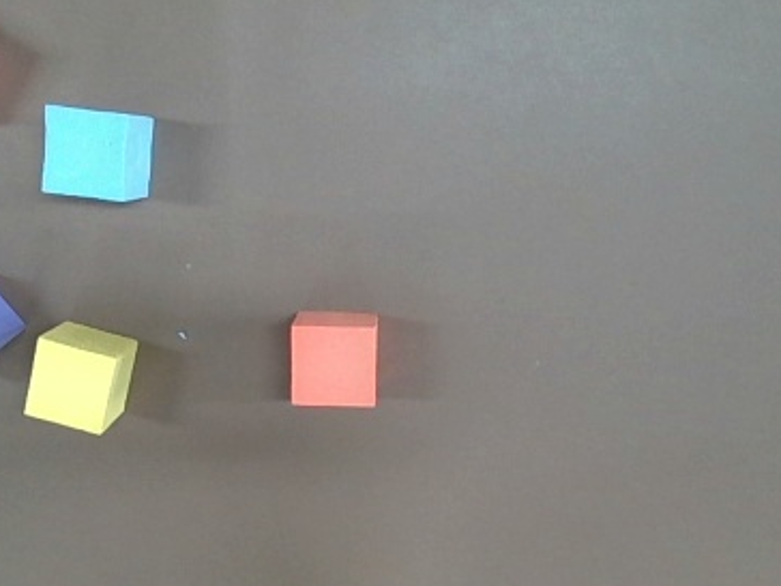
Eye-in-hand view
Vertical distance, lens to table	64 cm
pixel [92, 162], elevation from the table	6 cm
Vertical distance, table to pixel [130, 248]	0 cm
